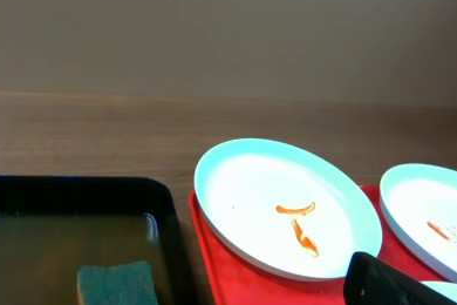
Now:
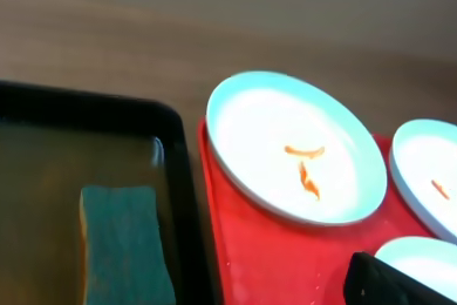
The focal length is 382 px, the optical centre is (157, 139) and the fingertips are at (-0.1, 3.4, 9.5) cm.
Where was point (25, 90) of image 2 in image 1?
[17, 182]
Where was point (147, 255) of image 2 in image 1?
out of view
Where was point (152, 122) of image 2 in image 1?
[143, 199]
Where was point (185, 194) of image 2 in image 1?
[181, 265]
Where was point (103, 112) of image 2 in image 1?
[94, 194]
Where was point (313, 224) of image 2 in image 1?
[315, 281]
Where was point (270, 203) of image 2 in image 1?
[269, 265]
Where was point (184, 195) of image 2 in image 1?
[180, 267]
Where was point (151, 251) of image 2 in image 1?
out of view
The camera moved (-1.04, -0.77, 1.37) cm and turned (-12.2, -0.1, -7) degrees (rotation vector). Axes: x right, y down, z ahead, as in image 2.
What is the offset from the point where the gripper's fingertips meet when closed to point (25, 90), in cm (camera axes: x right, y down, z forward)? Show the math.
In image 1: (17, 182)
Lens distortion: small
Corrected for the turn = (17, 182) rotated by (12.2, 0.1, 7) degrees = (18, 83)
Disparity in x = 18 − 25 = -7 px, too small to triangulate
Depth by eye ≈ 31.7 cm
Right of the camera = (x − centre x) × depth / focal length = (25 − 157) × 31.7 / 382 = -11.0 cm
Down from the camera = (y − centre y) × depth / focal length = (90 − 139) × 31.7 / 382 = -4.1 cm
Offset = (right, down, depth) − fingertips = (-11.0, -4.1, 31.7) − (-0.1, 3.4, 9.5) = (-10.9, -7.5, 22.2) cm
Would the fingertips close on that exact spot? no
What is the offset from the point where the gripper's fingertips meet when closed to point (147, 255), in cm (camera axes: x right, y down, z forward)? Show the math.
In image 1: out of view, so can't triangulate
Depth by eye ≈ 24.0 cm
Right of the camera = (x − centre x) × depth / focal length = (147 − 157) × 24.0 / 382 = -0.6 cm
Down from the camera = (y − centre y) × depth / focal length = (255 − 139) × 24.0 / 382 = 7.3 cm
Offset = (right, down, depth) − fingertips = (-0.6, 7.3, 24.0) − (-0.1, 3.4, 9.5) = (-0.5, 3.9, 14.5) cm
Would the fingertips close on that exact spot? no
